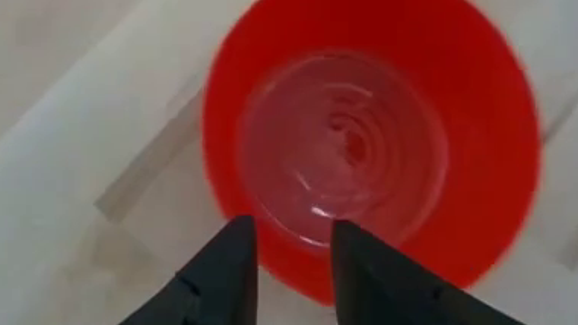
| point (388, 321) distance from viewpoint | 0.074 m. |
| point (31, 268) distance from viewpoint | 0.181 m. |
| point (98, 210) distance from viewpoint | 0.188 m. |
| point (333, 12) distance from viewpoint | 0.192 m. |
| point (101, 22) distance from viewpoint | 0.197 m. |
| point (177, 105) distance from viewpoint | 0.200 m. |
